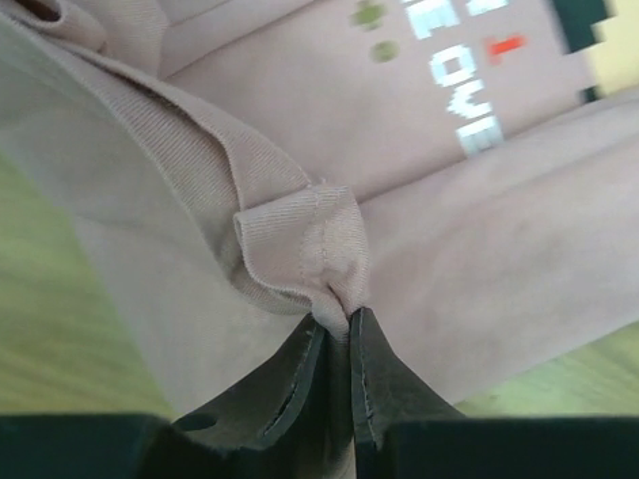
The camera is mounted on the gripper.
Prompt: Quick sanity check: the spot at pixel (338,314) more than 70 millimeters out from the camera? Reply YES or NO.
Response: YES

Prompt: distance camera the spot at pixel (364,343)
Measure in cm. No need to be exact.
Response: Estimated at 11 centimeters.

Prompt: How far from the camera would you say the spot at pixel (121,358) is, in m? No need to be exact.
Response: That's 0.22 meters.

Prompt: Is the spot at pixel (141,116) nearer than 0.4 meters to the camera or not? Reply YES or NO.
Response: YES

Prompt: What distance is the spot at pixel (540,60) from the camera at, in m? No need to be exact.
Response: The depth is 0.19 meters.

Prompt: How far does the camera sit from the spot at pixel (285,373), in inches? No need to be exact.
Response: Maybe 4 inches.

